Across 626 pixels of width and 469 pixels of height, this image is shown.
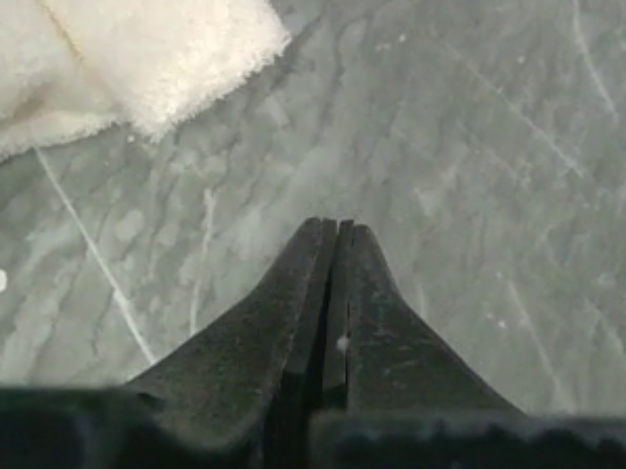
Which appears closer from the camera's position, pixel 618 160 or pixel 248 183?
pixel 248 183

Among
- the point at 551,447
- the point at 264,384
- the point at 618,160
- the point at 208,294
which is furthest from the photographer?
the point at 618,160

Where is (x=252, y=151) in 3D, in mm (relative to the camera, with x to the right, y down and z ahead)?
(-19, -26, 287)

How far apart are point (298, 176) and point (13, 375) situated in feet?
0.338

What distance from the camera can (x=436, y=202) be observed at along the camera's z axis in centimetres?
31.9

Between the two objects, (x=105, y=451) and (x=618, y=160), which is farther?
(x=618, y=160)

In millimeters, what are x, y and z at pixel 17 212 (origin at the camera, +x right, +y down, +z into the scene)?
(-79, -7, 251)

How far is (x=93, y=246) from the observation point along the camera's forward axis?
260 millimetres

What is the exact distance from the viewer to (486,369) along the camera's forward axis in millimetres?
320

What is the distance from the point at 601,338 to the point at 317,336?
10.89 inches

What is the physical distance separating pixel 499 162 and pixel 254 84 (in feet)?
0.335

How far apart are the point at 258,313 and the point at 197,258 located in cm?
17.3

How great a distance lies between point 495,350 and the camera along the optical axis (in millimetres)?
323

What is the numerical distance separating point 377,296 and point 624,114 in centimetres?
29.6

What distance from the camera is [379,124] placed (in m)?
0.311

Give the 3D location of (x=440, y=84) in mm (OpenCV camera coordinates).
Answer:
(47, -55, 326)

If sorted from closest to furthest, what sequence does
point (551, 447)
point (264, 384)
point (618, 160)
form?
point (551, 447), point (264, 384), point (618, 160)

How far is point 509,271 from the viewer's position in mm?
330

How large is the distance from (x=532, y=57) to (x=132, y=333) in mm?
190

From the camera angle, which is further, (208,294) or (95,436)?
(208,294)

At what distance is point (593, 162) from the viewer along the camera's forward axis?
359mm

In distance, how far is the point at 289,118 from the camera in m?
0.295

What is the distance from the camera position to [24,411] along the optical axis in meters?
0.036
